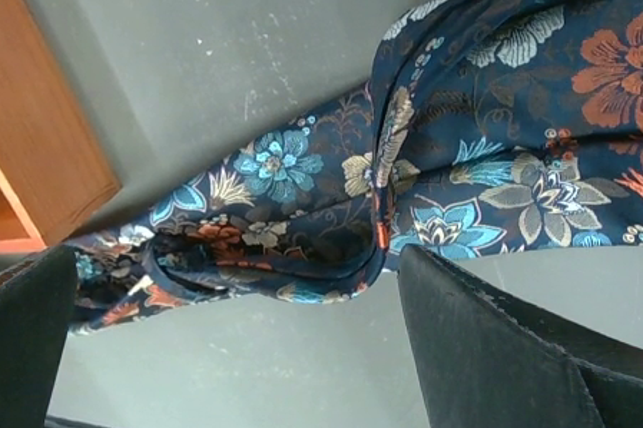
Q: Is the long navy floral-print necktie inside 2 in of the manipulator's finger tips?
1: No
2: Yes
A: 1
